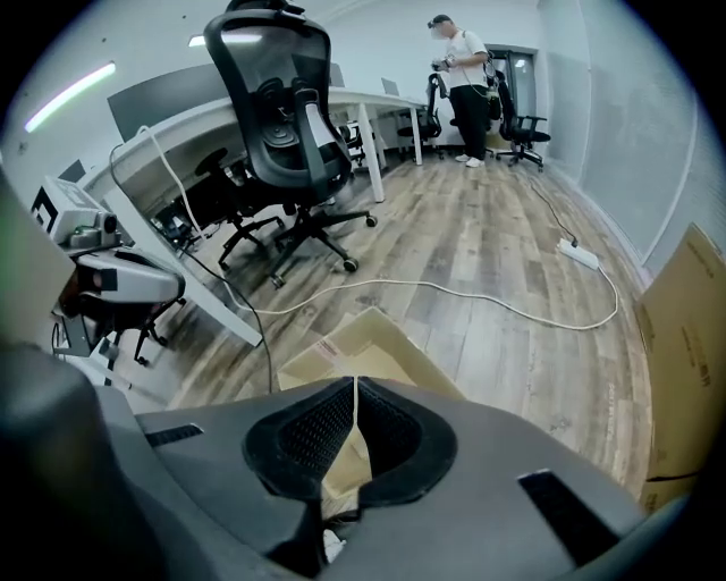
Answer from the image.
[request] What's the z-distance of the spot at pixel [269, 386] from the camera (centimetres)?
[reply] 49.4 centimetres
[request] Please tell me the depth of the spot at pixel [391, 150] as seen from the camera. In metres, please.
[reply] 2.546 metres
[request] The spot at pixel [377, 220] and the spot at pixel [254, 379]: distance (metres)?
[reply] 0.988 metres
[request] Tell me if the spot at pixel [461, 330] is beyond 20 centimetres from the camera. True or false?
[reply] true
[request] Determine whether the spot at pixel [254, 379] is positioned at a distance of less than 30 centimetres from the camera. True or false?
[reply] false
